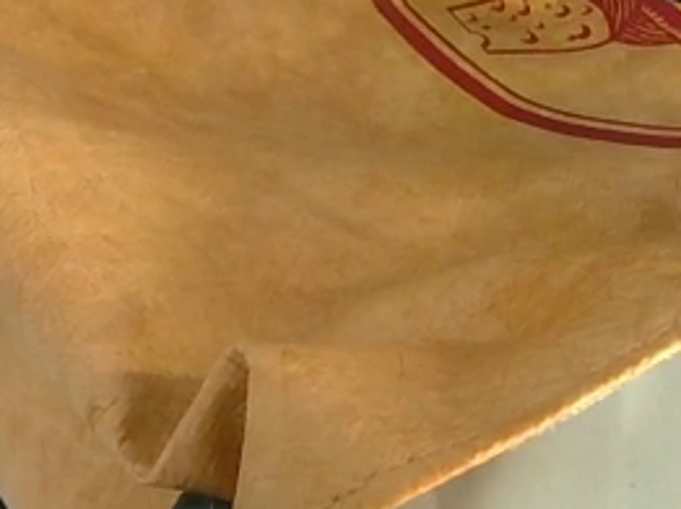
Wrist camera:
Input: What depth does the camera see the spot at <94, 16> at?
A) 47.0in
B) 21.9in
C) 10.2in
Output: C) 10.2in
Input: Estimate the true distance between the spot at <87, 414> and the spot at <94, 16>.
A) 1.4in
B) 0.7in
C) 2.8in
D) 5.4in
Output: D) 5.4in
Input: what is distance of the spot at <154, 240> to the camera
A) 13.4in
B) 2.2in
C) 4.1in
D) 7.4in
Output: D) 7.4in
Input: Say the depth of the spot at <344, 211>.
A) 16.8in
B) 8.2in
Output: B) 8.2in
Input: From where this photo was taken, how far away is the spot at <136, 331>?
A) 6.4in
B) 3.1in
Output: A) 6.4in
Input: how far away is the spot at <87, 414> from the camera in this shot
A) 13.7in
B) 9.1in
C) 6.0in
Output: C) 6.0in
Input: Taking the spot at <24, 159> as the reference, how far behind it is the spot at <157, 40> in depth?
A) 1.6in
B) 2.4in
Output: B) 2.4in
